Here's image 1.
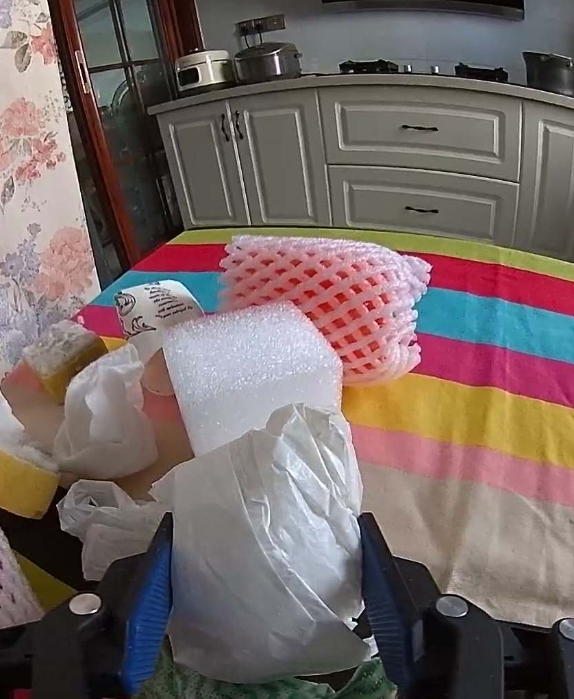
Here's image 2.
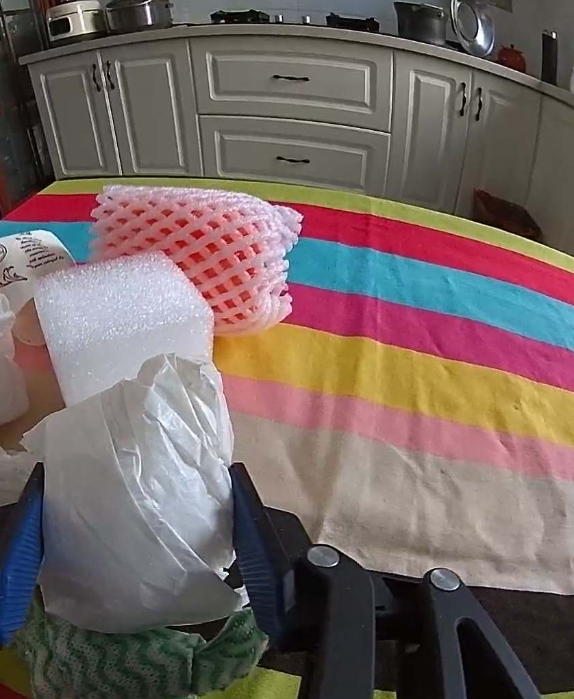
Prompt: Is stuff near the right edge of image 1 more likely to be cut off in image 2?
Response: no

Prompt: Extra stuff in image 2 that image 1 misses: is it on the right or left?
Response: right

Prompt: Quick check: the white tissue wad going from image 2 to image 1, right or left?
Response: right

